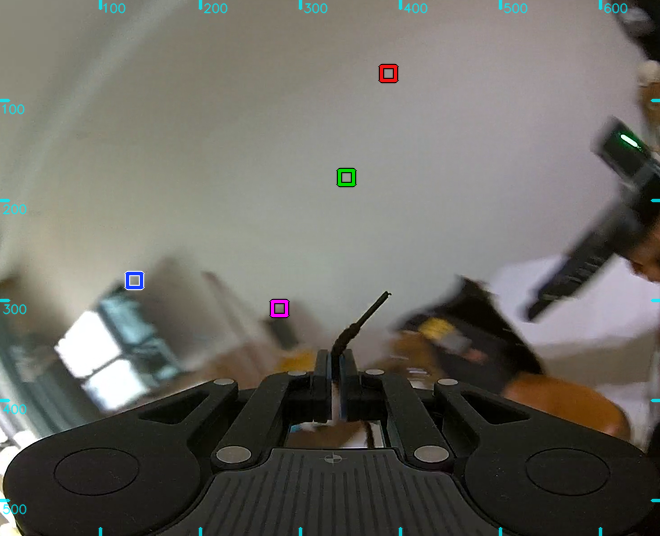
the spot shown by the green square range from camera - 5.6 feet
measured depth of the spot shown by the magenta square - 6.4 feet
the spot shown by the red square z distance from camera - 5.0 feet
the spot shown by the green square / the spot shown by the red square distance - 2.0 feet
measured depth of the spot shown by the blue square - 6.8 feet
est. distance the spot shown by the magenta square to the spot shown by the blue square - 3.6 feet
